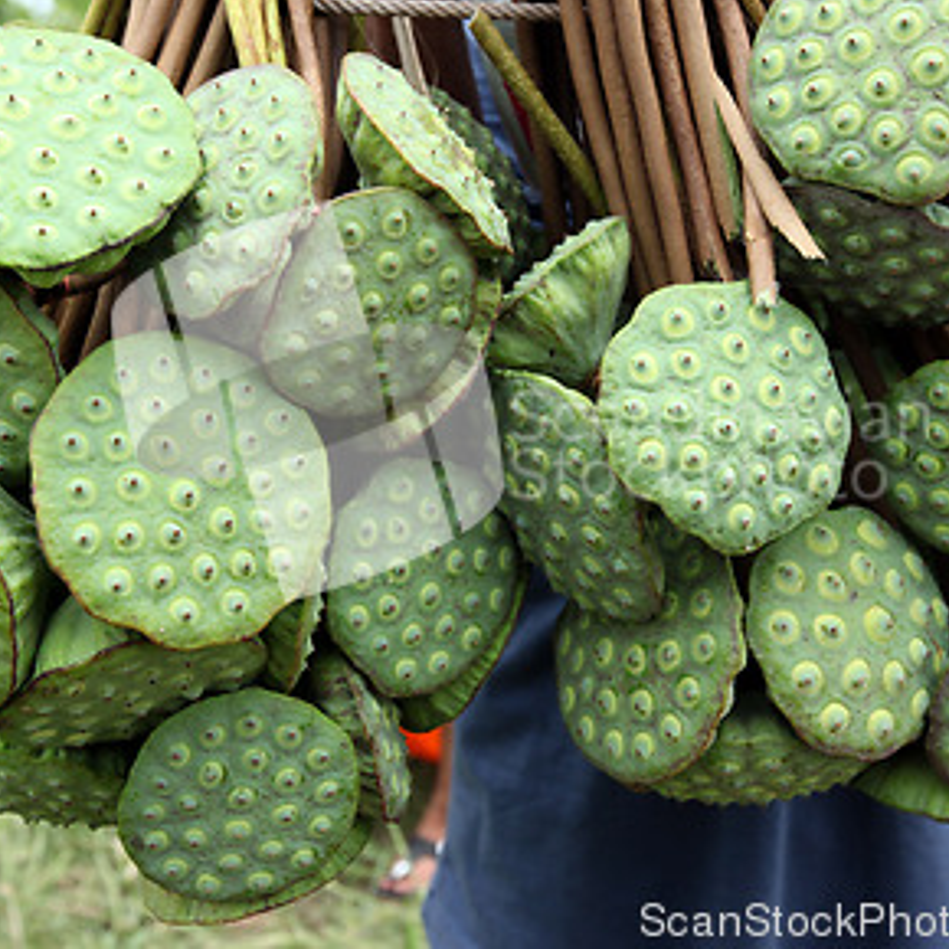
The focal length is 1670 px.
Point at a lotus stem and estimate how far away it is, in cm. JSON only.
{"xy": [541, 112], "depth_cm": 62.4}
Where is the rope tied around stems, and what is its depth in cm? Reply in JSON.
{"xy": [433, 8], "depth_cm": 60.0}
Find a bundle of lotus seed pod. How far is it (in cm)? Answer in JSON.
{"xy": [881, 433], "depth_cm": 60.7}
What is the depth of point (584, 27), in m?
0.615
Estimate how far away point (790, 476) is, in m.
0.553
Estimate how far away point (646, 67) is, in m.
0.590
